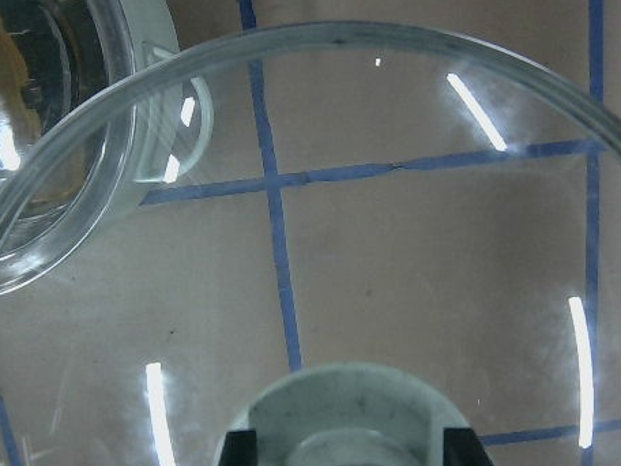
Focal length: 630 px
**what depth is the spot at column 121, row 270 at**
Roughly 48.0 cm.

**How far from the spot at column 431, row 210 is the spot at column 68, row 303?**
Roughly 28.5 cm.

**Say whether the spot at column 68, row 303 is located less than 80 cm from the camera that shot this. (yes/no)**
Yes.

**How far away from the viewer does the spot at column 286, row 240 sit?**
Roughly 47.5 cm.

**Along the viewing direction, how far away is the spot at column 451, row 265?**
Roughly 48.3 cm.

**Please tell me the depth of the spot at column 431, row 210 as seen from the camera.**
Roughly 47.1 cm.

